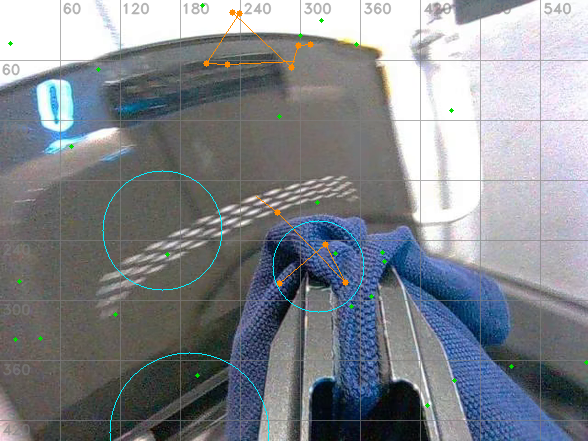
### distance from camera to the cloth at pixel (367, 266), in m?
0.089

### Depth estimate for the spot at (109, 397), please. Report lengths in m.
0.331

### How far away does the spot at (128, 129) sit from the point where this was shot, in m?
0.299

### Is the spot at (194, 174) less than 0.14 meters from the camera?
No

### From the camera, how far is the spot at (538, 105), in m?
0.642

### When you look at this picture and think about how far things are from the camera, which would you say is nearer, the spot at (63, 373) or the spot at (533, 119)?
spot at (63, 373)

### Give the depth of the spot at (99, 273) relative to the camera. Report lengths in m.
0.307

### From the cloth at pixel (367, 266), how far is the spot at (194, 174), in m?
0.272

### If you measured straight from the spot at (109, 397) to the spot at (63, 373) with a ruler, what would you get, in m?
0.046

